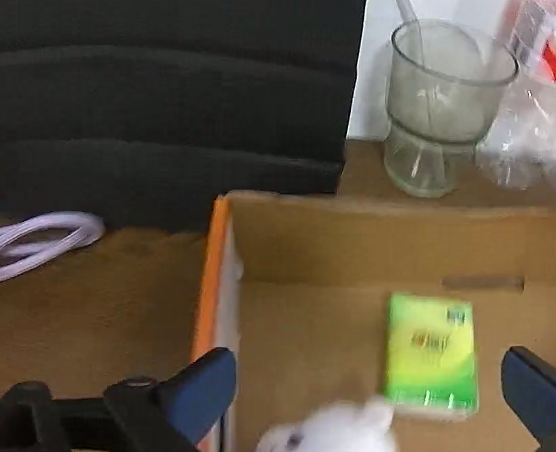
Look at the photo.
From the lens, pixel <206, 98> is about 0.264 m away.
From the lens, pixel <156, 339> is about 0.279 m away.
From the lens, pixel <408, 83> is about 0.300 m away.
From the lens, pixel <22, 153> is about 0.299 m away.
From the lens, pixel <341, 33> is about 0.226 m away.
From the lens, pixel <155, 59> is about 0.249 m away.
